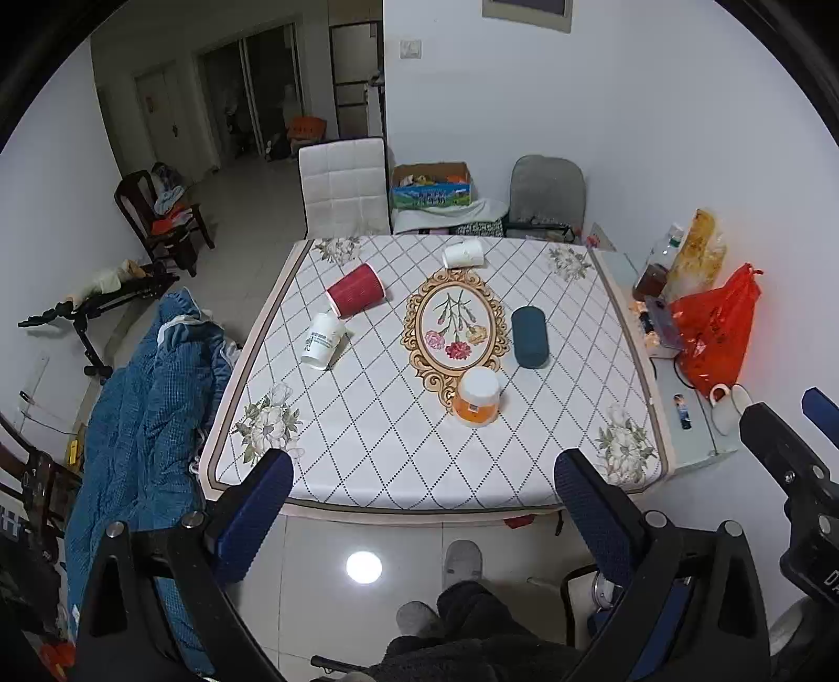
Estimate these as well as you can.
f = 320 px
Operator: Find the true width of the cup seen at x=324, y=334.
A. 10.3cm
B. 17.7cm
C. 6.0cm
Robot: C
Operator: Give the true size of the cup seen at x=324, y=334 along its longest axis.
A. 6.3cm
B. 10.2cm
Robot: B
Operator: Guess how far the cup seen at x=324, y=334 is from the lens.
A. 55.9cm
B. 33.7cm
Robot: A
